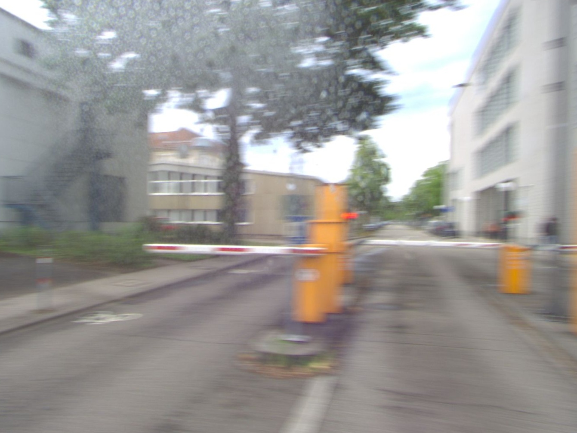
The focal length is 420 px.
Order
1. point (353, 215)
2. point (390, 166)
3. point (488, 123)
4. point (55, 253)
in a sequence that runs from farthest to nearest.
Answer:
point (390, 166), point (488, 123), point (55, 253), point (353, 215)

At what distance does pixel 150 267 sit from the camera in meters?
11.8

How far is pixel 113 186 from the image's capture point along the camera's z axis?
21.2 m

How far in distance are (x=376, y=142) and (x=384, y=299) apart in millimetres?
42992

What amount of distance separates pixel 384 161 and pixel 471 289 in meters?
40.6

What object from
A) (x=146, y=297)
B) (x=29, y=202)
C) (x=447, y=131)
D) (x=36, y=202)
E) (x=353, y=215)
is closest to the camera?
(x=146, y=297)

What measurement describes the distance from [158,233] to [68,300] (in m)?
9.73

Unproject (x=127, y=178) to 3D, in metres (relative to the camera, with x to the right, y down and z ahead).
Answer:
(-8.63, -1.96, 22.07)

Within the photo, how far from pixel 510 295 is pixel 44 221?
13948 mm

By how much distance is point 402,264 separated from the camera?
600 inches

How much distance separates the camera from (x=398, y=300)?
26.8 feet

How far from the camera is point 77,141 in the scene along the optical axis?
18.3 m

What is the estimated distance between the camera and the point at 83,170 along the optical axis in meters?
17.0

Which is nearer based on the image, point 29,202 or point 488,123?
point 29,202

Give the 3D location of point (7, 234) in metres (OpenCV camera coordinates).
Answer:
(-8.90, 0.54, 12.75)

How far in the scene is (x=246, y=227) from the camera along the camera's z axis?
119 ft

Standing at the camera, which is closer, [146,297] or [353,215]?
[146,297]

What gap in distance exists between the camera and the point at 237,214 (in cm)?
1747

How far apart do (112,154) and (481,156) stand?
1489 inches

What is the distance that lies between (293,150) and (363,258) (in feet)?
27.7

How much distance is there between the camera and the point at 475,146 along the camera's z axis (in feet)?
158

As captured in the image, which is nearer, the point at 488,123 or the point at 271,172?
the point at 271,172

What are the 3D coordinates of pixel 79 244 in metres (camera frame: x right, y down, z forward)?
(-5.69, 0.74, 11.10)
